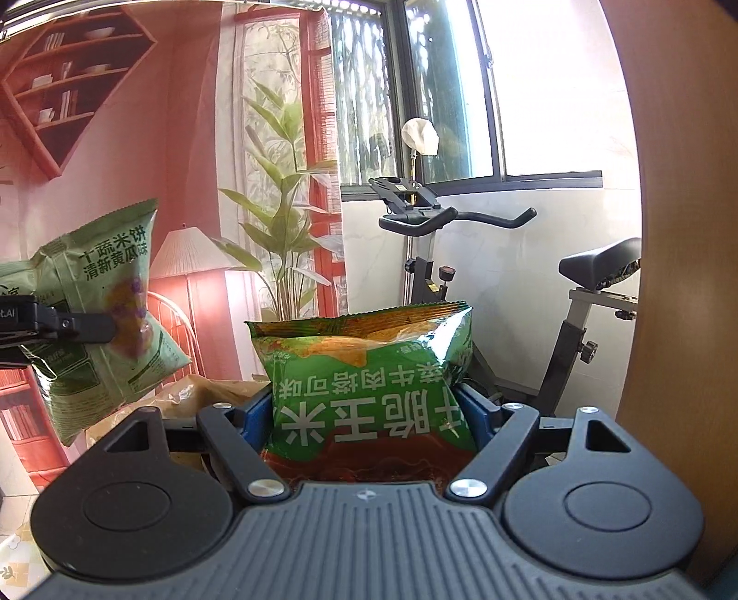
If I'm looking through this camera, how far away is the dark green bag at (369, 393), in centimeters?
10.7cm
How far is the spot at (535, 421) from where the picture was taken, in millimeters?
80mm
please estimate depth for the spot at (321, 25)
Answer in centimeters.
87.4cm
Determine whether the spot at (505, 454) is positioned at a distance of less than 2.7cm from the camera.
no
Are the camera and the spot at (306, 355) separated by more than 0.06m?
yes
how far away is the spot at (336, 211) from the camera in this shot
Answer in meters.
1.045m
